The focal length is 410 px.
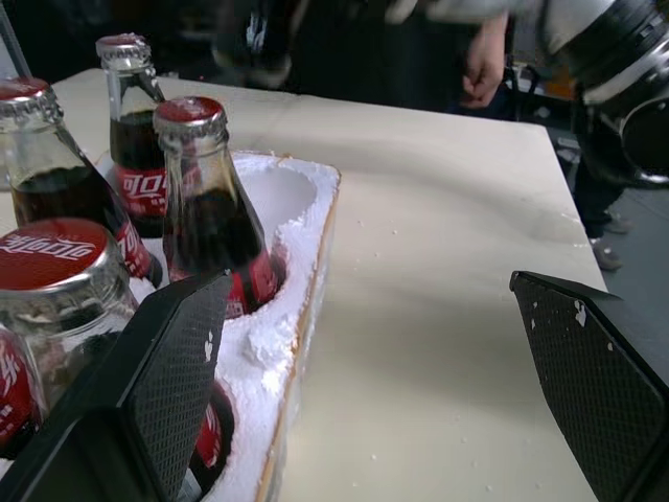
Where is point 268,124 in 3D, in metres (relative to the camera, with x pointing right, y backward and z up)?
(-0.097, -0.605, 0.188)

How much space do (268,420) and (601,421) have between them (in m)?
0.12

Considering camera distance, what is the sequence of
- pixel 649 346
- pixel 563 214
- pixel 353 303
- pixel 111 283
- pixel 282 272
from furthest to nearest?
pixel 563 214, pixel 353 303, pixel 282 272, pixel 111 283, pixel 649 346

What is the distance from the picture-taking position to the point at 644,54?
0.27 meters

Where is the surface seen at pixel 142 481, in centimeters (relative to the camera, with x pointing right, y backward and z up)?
(-2.8, -6.1, -3.4)

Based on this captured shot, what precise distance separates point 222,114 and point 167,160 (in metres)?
0.03

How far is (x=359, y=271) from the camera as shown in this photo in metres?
0.36

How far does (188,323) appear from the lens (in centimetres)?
7.5

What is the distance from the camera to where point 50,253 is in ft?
0.32

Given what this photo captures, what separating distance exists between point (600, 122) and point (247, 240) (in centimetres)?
28.5

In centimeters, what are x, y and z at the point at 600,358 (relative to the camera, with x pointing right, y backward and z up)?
(4.5, -6.9, -1.8)

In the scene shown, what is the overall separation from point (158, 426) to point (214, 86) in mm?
756

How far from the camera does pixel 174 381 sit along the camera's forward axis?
0.223 feet

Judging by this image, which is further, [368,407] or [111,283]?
[368,407]

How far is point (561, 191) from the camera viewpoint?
1.625ft

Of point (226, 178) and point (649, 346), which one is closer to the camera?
point (649, 346)

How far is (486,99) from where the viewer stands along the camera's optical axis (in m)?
0.59

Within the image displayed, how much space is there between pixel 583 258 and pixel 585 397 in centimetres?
37.5

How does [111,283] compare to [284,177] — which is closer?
[111,283]

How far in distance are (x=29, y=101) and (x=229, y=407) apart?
0.15 m

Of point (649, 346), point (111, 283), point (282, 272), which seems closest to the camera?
point (649, 346)

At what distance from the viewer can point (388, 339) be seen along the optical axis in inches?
11.90

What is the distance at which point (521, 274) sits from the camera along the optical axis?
0.10 metres
